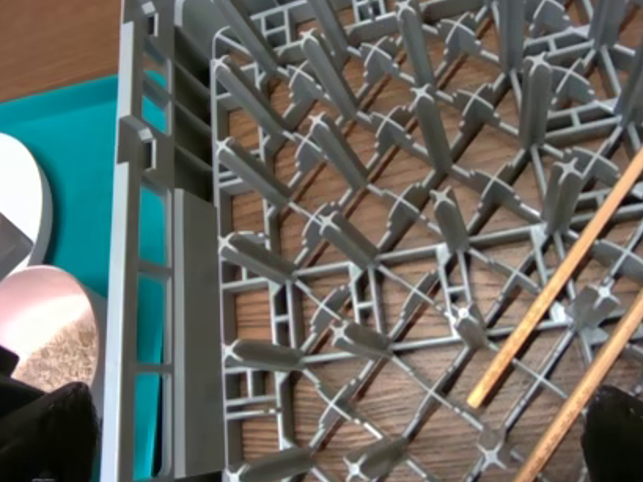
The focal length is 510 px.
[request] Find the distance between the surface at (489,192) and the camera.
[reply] Roughly 0.283 meters
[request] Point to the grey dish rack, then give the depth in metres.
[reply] (154,132), 0.306 meters
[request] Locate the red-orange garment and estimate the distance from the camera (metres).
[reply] I can't tell, because I don't see any red-orange garment.
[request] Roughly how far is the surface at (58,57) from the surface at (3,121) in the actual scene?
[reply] Roughly 0.077 meters
